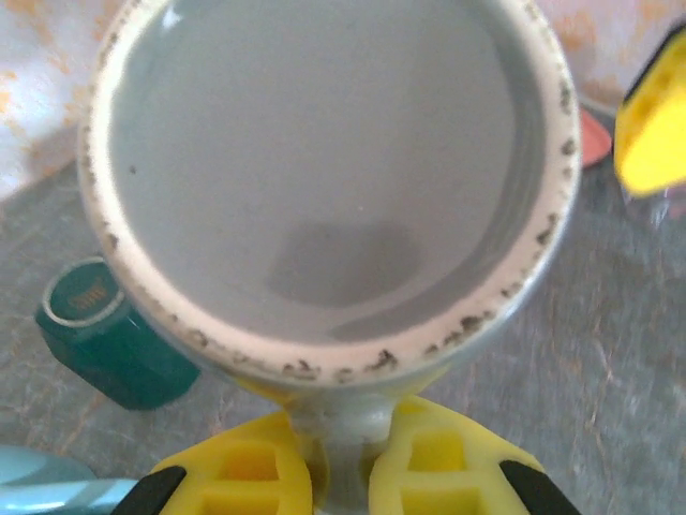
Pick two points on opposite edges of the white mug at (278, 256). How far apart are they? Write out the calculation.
Real span ≈ 5.6 cm
Edge pixels: (105, 256), (551, 256)
Apparent span = 551 − 105 = 446 px
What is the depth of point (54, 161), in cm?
46.3
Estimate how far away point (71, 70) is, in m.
0.43
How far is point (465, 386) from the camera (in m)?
0.33
